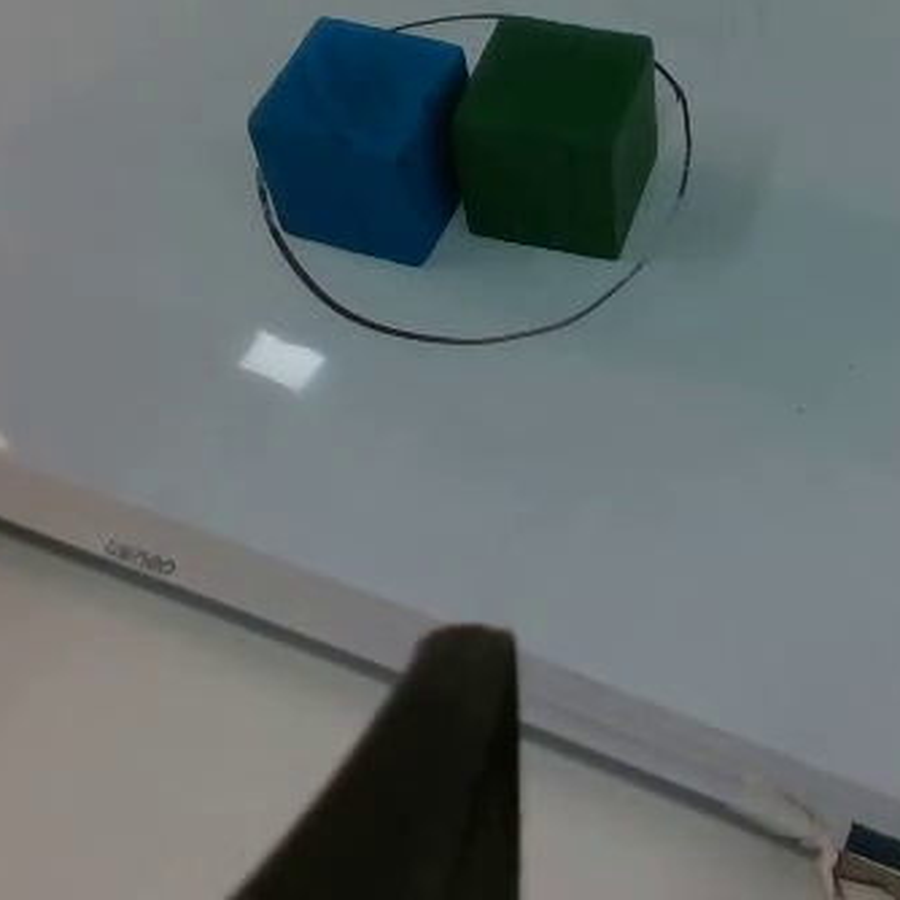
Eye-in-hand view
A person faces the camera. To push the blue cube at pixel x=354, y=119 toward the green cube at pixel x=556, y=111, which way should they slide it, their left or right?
left
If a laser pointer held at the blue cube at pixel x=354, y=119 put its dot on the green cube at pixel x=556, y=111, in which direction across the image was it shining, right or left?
right
